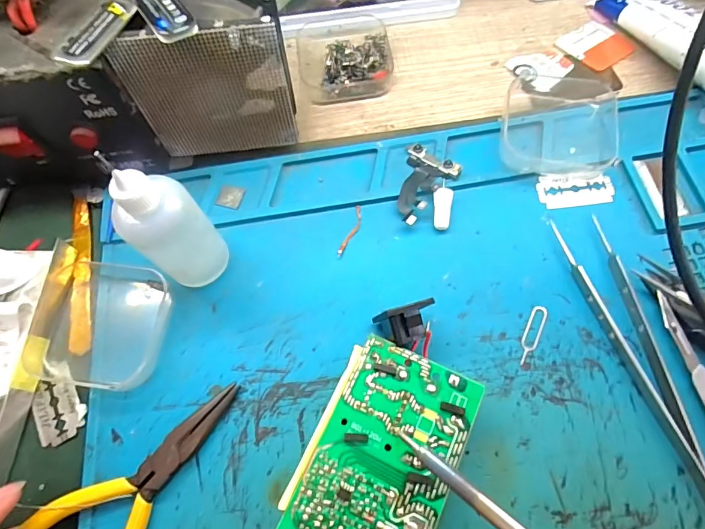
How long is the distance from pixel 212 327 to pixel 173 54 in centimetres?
13.5

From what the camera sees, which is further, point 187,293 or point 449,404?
point 187,293

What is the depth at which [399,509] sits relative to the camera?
17.1cm

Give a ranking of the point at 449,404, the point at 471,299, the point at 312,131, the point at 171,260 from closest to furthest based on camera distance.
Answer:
the point at 449,404
the point at 171,260
the point at 471,299
the point at 312,131

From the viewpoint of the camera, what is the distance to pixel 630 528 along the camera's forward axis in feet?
0.600

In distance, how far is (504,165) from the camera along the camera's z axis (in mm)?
250

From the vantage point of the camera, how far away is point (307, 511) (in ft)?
0.562

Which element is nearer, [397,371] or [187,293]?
[397,371]

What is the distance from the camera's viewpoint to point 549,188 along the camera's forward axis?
9.78 inches

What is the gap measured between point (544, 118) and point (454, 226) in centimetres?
9.5

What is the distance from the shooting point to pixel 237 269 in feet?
0.784

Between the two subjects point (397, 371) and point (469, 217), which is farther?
point (469, 217)

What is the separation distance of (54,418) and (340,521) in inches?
6.04

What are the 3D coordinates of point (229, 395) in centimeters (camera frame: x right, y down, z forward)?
(-6.1, 6.6, 21.2)

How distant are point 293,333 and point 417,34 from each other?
0.233 m

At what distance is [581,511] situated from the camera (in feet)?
0.612

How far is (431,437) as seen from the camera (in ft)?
0.591

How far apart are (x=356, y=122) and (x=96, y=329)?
0.650ft

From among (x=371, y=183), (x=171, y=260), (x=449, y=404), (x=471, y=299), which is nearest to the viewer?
(x=449, y=404)

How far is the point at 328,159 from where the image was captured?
0.263 meters

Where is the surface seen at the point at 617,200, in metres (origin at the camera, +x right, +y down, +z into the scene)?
(0.151, -0.037, 0.243)

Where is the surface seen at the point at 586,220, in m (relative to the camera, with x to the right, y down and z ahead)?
(0.131, -0.024, 0.238)

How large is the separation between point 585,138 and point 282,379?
225mm
